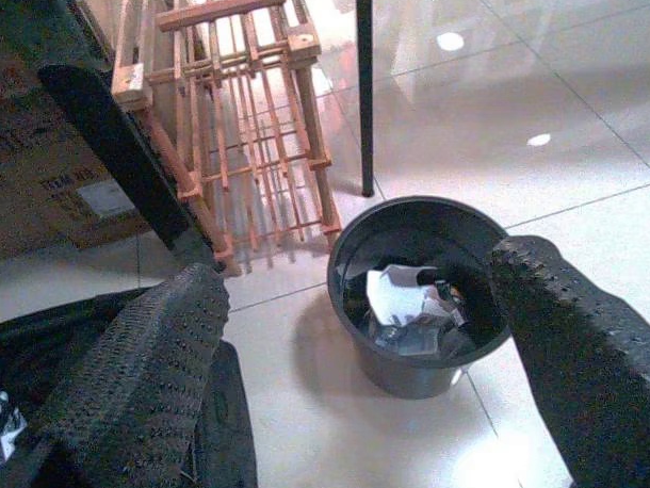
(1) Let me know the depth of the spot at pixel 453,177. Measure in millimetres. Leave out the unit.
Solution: 904
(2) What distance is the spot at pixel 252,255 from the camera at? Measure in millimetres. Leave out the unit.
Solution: 846
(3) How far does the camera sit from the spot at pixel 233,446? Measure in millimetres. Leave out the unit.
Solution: 557
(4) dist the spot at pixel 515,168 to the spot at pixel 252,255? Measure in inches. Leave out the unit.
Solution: 22.5
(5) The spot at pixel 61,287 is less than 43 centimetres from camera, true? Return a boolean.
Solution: False
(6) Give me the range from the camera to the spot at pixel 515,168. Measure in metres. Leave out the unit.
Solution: 0.898
